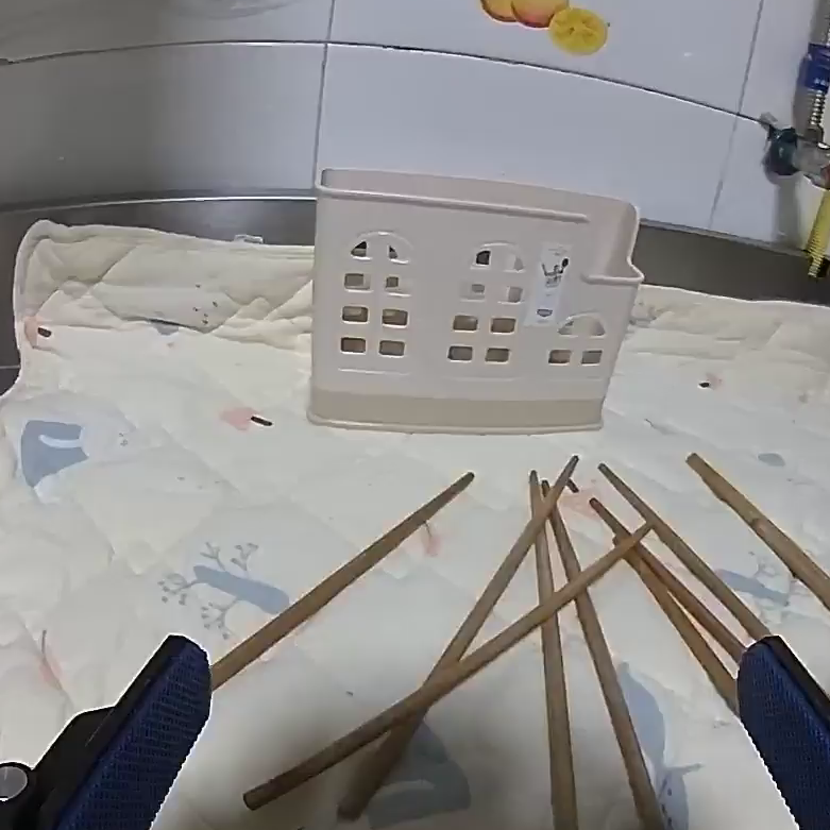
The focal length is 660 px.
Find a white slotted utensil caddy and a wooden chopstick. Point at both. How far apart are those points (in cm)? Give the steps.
White slotted utensil caddy: pixel (470, 306), depth ≈ 35.4 cm
Wooden chopstick: pixel (807, 570), depth ≈ 32.8 cm
Offset across the image ≈ 23.8 cm
Depth offset = 35.4 - 32.8 = 2.6 cm
Straight-line distance = sqrt(offset across the image^2 + depth offset^2) = sqrt(23.8^2 + 2.6^2) = 23.9 cm
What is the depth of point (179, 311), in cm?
39.8
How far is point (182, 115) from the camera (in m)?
0.368
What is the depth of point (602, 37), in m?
0.402
